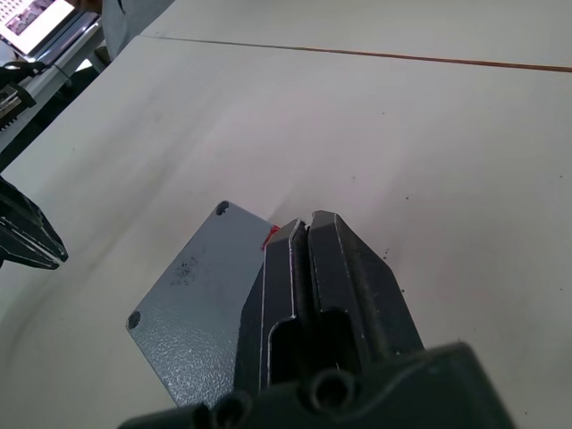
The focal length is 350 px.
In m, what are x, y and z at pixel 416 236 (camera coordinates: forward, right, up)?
(0.151, 0.055, -0.010)

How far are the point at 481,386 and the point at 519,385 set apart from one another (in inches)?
3.18

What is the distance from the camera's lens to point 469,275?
0.134m

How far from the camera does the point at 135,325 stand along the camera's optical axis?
130 millimetres

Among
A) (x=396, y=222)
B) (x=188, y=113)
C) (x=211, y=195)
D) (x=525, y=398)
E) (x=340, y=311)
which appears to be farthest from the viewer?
(x=188, y=113)

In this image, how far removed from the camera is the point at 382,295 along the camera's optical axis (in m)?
0.064

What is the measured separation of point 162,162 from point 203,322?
0.192m

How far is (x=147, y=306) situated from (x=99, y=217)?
0.566 feet

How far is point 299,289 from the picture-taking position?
0.228 ft

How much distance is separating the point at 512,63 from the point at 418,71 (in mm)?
51

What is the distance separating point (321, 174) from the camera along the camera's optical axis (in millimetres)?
190

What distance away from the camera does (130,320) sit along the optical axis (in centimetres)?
13.3

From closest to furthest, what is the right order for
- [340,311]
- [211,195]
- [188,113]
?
[340,311] < [211,195] < [188,113]

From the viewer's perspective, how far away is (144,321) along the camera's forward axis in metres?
0.128

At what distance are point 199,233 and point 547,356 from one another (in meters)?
0.128

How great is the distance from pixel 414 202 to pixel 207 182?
130 millimetres

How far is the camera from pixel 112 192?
28.9 cm

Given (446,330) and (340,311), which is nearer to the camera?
(340,311)

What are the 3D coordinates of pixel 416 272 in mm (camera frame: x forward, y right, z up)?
(140, 51, -24)

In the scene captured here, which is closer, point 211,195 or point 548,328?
point 548,328

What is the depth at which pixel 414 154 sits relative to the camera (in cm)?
18.1

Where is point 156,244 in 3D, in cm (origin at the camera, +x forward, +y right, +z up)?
(22.7, -8.4, -2.1)

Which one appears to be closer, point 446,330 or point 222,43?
point 446,330
